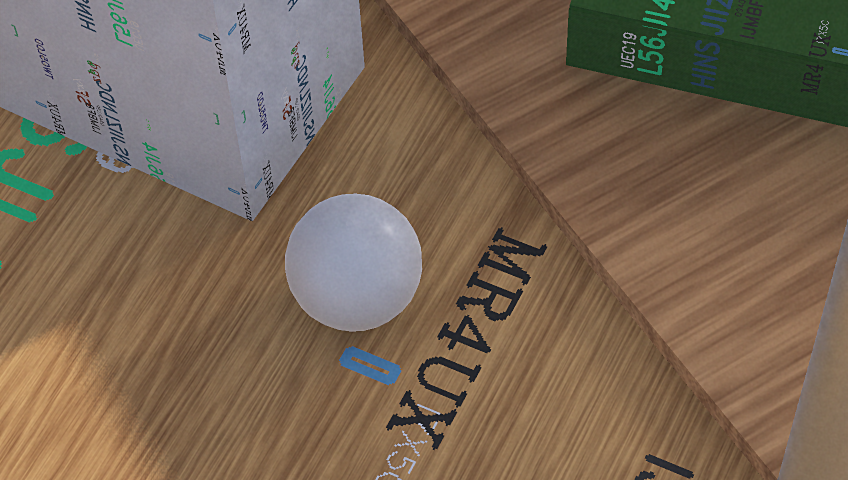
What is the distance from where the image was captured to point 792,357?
54.8 centimetres

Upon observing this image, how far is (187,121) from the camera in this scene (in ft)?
1.842

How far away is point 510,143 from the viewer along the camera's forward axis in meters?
0.594

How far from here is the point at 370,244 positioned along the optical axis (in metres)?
0.538

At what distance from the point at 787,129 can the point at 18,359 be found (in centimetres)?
24.4

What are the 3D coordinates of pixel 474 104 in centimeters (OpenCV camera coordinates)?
(1.6, -4.3, 60.3)

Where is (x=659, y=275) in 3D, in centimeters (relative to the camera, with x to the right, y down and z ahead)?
(6.9, 1.0, 56.5)

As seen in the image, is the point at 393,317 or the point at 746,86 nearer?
the point at 393,317

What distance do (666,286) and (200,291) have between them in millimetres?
139

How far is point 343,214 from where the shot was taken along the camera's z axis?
54.2 centimetres

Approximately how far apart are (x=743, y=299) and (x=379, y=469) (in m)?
0.117

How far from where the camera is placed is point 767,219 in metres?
0.576

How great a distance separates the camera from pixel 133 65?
55.2 centimetres

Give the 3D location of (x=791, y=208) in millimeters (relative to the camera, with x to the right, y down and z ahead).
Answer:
(111, -9, 578)

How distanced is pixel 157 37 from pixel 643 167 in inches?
6.11

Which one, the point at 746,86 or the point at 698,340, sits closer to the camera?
the point at 698,340

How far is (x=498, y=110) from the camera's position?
602 millimetres

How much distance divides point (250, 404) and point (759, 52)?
0.607 ft

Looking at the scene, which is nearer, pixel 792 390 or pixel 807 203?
pixel 792 390

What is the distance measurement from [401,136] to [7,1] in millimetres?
129

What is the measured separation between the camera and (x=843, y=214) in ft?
1.889
